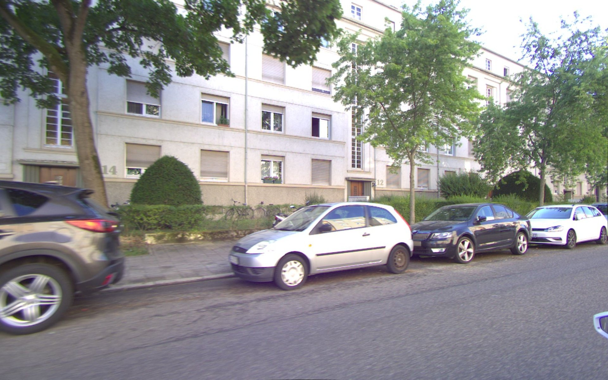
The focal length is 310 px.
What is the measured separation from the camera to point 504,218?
877 centimetres

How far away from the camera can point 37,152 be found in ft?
45.0

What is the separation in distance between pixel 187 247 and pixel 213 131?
9.26m

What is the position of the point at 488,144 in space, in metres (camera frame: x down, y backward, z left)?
(-2.98, -20.08, -11.73)

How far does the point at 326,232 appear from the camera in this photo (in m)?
5.44

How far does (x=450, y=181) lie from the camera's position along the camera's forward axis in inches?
871

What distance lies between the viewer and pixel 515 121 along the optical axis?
2072cm

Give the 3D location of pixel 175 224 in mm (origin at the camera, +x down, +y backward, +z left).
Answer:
(990, -9816, 4128)

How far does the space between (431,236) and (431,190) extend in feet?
68.4

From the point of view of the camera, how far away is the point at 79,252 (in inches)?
143

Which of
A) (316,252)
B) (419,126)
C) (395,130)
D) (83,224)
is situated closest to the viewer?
(83,224)

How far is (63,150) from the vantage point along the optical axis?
1434cm

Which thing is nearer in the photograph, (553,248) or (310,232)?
(310,232)

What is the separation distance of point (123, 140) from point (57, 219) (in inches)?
520

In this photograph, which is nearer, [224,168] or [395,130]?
[395,130]

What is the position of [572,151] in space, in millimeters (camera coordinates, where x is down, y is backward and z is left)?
(-2230, -17792, -15201)

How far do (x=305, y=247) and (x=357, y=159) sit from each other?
20267 millimetres

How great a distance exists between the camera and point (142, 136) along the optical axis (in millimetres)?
15549

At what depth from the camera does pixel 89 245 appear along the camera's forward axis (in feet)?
12.2

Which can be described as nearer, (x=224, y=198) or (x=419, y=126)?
(x=419, y=126)

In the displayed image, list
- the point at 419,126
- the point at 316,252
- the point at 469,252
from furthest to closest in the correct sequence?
the point at 419,126 → the point at 469,252 → the point at 316,252

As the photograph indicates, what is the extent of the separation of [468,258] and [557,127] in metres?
16.2

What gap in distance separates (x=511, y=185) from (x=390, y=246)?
23.8 metres
